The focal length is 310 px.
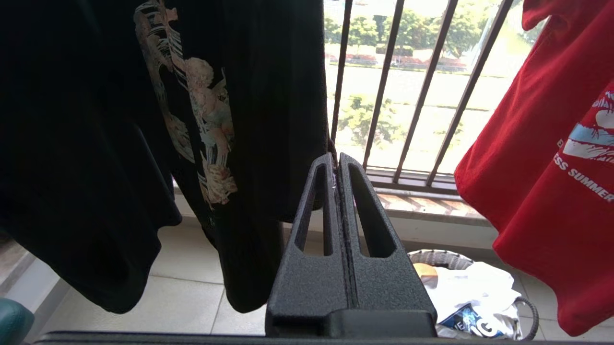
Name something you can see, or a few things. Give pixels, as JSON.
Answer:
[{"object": "tiled floor", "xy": [192, 268]}, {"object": "basket", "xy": [439, 259]}]

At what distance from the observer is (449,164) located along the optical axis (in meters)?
1.057

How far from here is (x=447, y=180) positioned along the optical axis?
1.055 meters
